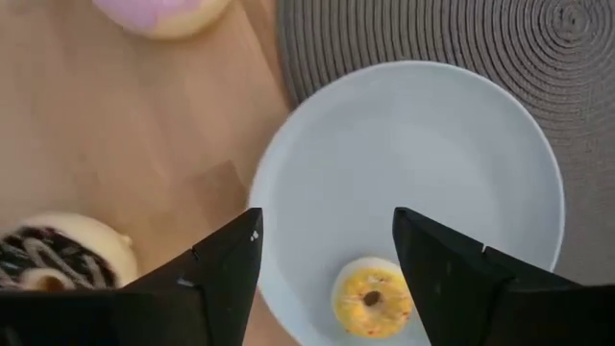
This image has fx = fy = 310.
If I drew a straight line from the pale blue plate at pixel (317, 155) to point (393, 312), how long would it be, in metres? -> 0.108 metres
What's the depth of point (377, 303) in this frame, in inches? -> 7.7 inches
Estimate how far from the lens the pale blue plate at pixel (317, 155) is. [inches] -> 7.7 inches
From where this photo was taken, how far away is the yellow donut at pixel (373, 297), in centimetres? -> 19.5 centimetres
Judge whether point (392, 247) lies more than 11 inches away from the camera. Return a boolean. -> False
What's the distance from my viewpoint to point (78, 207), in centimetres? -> 18.8 centimetres
